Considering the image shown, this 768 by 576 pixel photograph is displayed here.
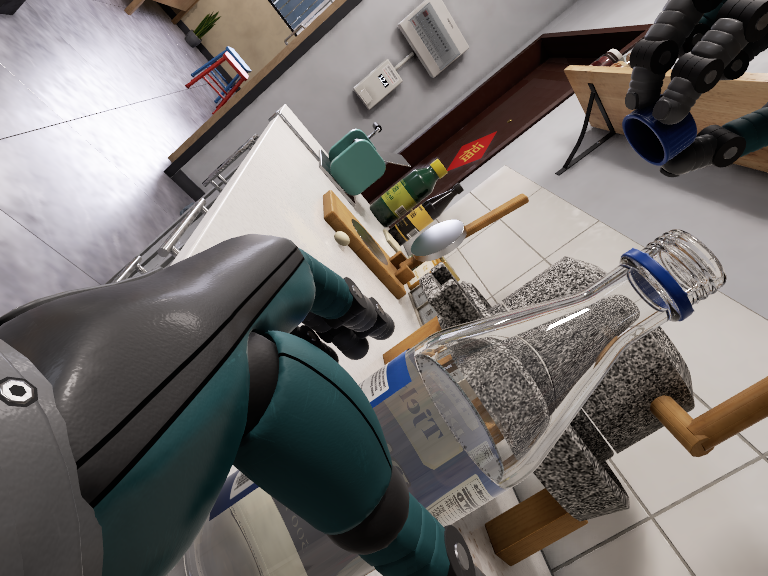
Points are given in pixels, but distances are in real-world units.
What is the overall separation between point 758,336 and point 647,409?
38.9cm

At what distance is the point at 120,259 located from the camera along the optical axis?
1740 millimetres

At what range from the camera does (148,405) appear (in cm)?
6.0

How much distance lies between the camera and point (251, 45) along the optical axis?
536.9 centimetres

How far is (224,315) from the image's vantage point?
0.270 feet

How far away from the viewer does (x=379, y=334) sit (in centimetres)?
20.9

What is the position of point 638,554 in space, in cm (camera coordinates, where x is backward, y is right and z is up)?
(-55.8, 32.0, -33.5)

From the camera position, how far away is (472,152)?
211.1 cm

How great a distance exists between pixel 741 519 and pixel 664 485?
3.36 inches

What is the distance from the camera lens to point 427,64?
2.387 meters

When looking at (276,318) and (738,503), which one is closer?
(276,318)

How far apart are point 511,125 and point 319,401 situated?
7.148ft

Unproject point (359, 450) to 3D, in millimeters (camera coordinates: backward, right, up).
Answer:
(-95, -5, -35)

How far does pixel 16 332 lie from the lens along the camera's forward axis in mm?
62

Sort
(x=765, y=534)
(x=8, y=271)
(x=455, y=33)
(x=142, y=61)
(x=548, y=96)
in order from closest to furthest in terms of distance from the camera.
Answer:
(x=765, y=534) < (x=8, y=271) < (x=548, y=96) < (x=455, y=33) < (x=142, y=61)

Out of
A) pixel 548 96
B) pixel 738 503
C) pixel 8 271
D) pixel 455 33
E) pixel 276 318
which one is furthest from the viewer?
pixel 455 33

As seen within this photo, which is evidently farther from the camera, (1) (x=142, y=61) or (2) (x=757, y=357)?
(1) (x=142, y=61)

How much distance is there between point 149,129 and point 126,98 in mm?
239

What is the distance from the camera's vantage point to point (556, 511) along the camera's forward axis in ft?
1.530

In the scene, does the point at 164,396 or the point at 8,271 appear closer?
the point at 164,396

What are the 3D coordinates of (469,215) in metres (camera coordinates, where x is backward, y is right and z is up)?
(-1.476, 0.284, 0.241)

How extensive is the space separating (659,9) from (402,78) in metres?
1.240

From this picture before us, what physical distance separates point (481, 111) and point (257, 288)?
2.617 meters
